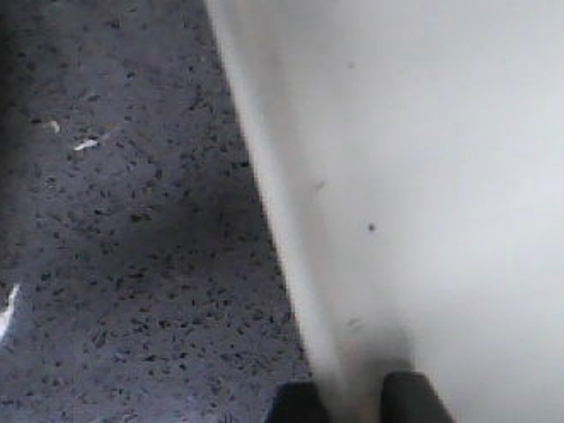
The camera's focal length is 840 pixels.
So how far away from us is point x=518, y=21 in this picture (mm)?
Roughly 114 mm.
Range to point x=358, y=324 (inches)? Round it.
It's roughly 5 in from the lens.
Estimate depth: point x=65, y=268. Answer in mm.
267 mm from the camera.
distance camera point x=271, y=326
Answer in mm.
About 267 mm.
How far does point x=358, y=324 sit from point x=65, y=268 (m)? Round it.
Around 0.16 m, point to point.
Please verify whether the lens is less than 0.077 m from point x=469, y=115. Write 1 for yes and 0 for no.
0
